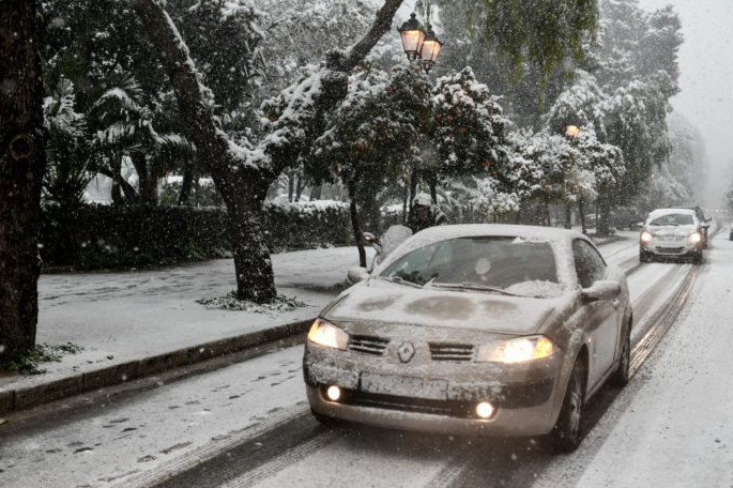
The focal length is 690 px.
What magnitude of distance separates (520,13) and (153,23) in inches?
208

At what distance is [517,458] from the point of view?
14.1 ft

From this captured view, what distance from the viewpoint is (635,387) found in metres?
6.16

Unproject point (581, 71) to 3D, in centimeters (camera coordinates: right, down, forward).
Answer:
(1155, -928, 3720)

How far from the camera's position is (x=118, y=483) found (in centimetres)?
380

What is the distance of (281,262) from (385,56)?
27369mm

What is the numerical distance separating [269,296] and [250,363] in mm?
2731

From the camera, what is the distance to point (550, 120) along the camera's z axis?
3627cm

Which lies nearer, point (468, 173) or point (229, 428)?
point (229, 428)

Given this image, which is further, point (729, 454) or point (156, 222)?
point (156, 222)

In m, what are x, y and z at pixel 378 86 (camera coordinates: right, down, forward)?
(0.19, -2.59, 11.37)

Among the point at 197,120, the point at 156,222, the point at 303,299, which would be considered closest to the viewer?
the point at 197,120

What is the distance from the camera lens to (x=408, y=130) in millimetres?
11460

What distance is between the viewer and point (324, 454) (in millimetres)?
4300

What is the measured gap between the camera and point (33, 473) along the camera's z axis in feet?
12.9

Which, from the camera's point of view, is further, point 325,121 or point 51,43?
point 51,43

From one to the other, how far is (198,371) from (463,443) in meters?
3.11

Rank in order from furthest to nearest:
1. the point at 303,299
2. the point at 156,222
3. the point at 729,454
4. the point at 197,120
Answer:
the point at 156,222 → the point at 303,299 → the point at 197,120 → the point at 729,454

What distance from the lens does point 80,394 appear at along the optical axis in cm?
574

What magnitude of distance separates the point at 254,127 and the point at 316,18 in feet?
16.3

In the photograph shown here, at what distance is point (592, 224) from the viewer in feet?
180

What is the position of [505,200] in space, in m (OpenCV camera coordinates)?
(5.97, -1.86, 29.68)

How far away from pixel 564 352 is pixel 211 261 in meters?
13.2
